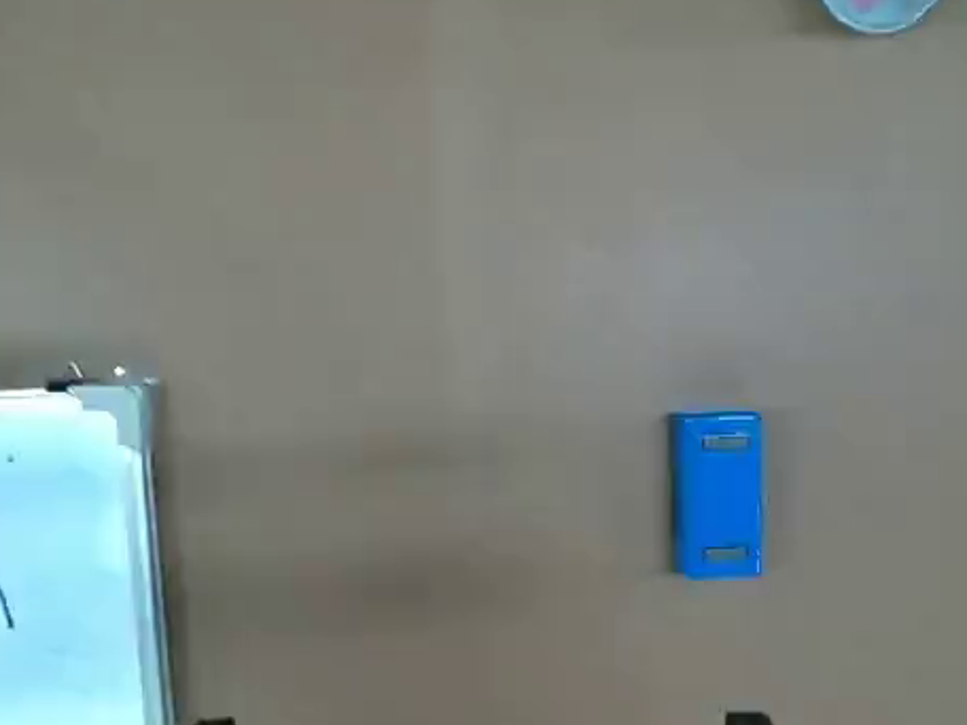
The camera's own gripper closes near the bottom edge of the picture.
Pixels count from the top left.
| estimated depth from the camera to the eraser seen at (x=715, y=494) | 52.7 cm |
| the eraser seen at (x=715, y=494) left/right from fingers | 12.3 cm right |
